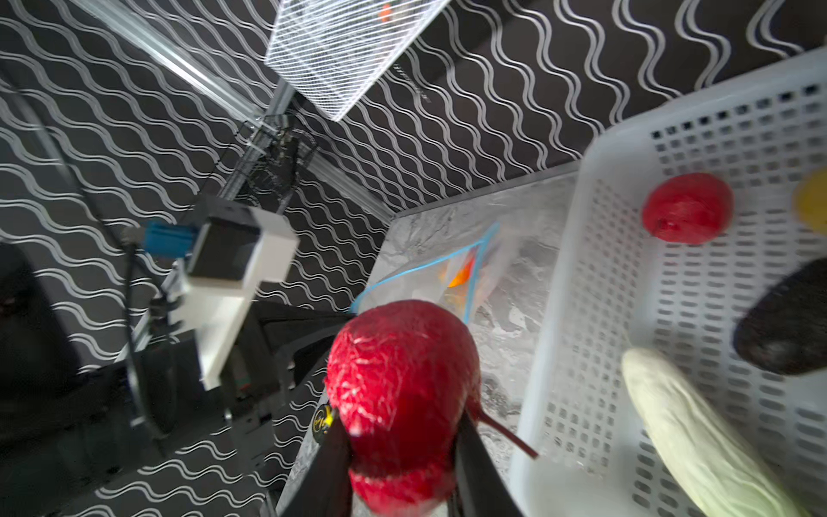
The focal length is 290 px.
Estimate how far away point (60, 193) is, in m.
0.525
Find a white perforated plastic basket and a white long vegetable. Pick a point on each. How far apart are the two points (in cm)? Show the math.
White perforated plastic basket: pixel (337, 42), depth ~ 29.4 cm
White long vegetable: pixel (716, 465), depth ~ 18.4 cm
Gap across the image ~ 42.0 cm
Depth gap = 29.4 - 18.4 = 11.0 cm
Total distance = sqrt(gap across the image**2 + depth gap**2) = sqrt(42.0**2 + 11.0**2) = 43.4 cm
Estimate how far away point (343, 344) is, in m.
0.087
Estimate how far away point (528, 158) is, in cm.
51.0
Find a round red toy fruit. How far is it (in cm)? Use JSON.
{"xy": [687, 209], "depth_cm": 25.3}
